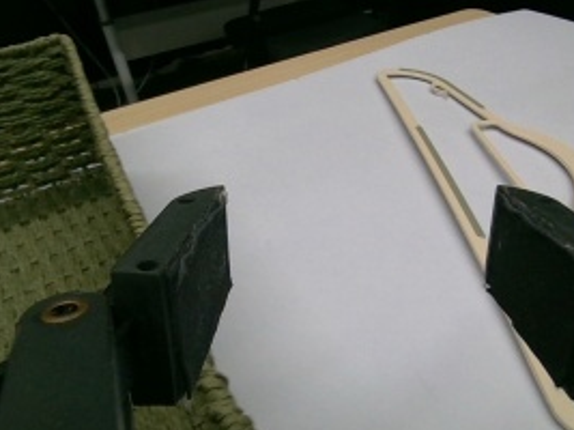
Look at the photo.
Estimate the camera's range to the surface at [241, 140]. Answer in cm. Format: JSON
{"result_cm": 44.6}
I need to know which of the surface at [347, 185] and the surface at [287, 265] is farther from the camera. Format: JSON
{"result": "surface at [347, 185]"}
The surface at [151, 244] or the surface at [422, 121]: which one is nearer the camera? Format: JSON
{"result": "surface at [151, 244]"}
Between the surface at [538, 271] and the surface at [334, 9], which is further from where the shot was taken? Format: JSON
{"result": "surface at [334, 9]"}
